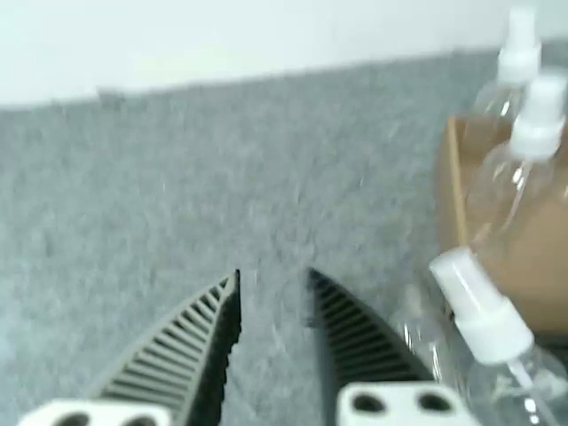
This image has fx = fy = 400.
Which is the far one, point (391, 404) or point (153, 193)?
point (153, 193)
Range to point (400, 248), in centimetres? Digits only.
35.2
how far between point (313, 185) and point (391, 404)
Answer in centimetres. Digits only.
33.9
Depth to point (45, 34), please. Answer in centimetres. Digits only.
49.7
